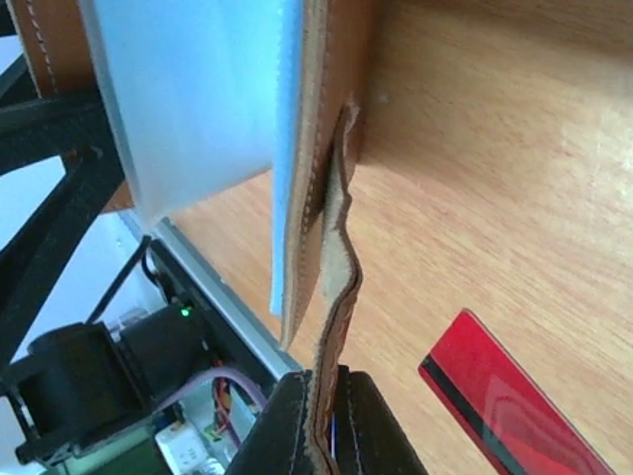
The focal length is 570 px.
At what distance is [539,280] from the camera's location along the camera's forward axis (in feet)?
0.46

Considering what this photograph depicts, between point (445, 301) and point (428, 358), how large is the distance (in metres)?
0.03

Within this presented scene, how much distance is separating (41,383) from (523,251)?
1.187 feet

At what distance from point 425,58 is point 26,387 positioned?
1.216 ft

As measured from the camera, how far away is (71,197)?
136 mm

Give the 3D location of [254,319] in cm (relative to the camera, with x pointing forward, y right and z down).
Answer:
(37.7, -4.0, 5.3)

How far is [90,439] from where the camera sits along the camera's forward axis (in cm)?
40.1

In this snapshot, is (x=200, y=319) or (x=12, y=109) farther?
(x=200, y=319)

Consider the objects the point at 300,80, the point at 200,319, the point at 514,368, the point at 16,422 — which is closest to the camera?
the point at 300,80

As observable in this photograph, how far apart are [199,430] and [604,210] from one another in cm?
86.9

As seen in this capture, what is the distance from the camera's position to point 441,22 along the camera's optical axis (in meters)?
0.13

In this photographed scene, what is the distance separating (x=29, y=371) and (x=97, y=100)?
1.084ft

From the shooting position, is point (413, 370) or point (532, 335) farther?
point (413, 370)

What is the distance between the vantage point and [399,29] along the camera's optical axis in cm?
14.0

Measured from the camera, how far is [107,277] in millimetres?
772

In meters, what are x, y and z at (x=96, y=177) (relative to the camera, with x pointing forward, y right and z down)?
(0.137, -0.053, -0.015)

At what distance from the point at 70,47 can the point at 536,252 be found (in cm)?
11.9

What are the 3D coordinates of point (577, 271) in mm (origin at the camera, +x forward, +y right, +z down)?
(128, 59, 8)

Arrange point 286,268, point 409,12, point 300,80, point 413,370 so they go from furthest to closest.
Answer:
point 413,370 → point 409,12 → point 286,268 → point 300,80

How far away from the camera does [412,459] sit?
66 millimetres

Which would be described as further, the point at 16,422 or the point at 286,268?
the point at 16,422

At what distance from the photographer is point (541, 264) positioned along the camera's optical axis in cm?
13.6

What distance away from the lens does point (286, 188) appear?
0.298ft
